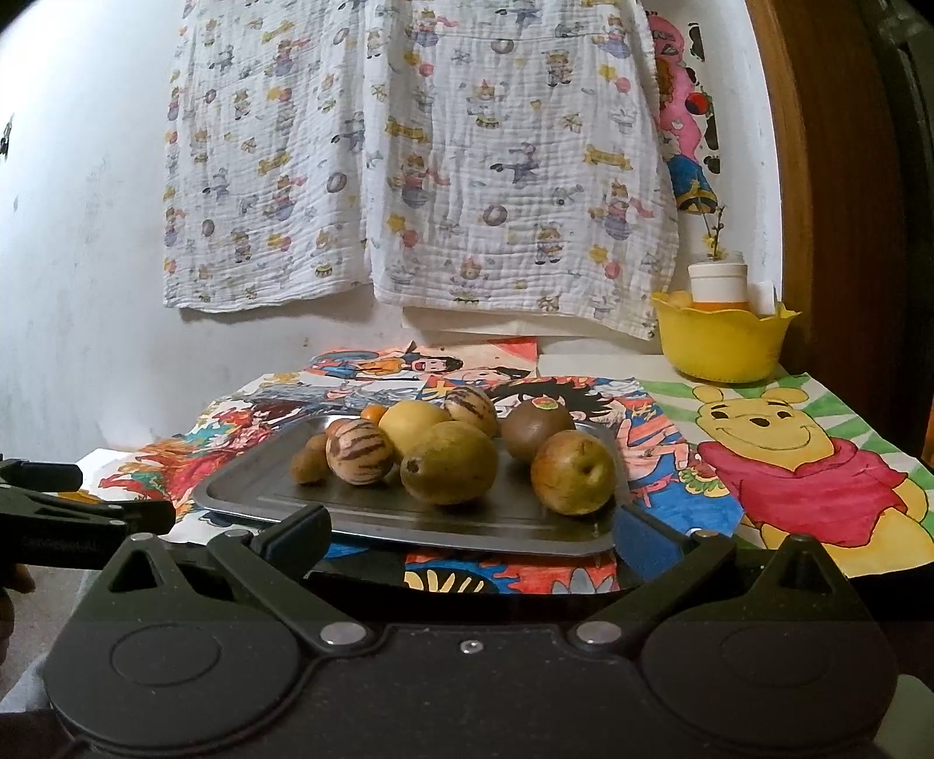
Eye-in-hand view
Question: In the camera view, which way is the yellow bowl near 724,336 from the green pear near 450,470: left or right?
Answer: right

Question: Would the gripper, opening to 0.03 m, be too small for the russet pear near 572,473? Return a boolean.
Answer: true

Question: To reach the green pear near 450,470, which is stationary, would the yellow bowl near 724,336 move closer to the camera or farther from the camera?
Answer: closer

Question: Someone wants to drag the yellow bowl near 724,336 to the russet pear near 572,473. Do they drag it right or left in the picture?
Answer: left

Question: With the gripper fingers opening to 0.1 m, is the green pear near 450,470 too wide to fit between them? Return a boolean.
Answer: false

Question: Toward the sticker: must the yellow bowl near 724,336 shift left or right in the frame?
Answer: left

